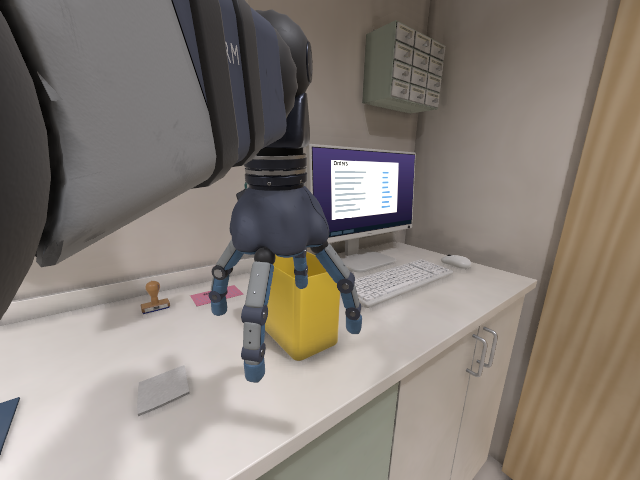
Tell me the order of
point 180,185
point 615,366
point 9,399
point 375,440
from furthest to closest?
point 615,366, point 375,440, point 9,399, point 180,185

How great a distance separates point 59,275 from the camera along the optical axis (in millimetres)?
669

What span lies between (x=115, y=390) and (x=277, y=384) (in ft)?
0.857

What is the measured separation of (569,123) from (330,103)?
0.799 metres

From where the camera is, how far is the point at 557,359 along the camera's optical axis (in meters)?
0.987

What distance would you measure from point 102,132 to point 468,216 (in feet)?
4.438

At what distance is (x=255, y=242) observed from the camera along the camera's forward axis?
24.8 cm

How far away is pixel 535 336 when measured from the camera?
103.2 cm

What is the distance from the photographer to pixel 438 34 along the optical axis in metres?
1.208

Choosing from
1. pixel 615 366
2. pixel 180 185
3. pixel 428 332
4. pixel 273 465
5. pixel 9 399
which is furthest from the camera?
pixel 615 366

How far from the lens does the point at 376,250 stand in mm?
1251

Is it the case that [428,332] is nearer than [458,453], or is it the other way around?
[428,332]

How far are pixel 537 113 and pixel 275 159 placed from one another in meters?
1.154

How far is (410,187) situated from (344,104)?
1.394 feet

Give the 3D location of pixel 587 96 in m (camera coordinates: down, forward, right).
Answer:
(-0.451, 0.870, 0.840)

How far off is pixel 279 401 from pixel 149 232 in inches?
23.21

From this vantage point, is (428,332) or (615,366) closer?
(428,332)

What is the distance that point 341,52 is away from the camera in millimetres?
1005

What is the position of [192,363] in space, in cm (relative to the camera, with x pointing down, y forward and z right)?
(23.0, 51.6, -23.7)

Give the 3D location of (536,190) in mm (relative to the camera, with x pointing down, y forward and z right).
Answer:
(-180, 1006, 786)

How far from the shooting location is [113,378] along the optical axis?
475 mm

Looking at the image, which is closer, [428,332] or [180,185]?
[180,185]

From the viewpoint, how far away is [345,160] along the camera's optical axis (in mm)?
926
